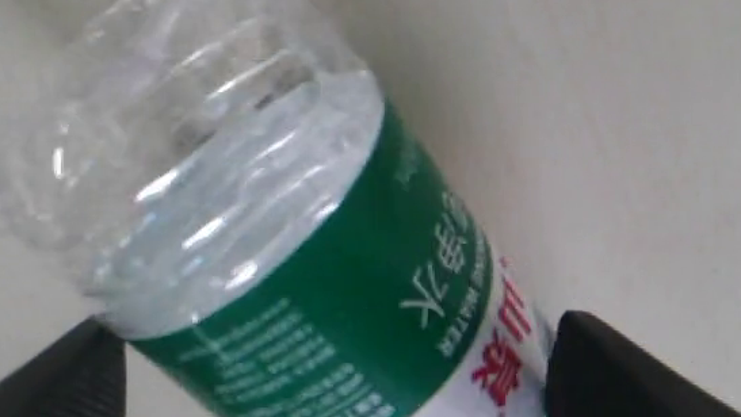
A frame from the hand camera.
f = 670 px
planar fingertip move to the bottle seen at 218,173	left: 0.016m; up: 0.041m
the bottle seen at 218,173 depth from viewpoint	0.091m
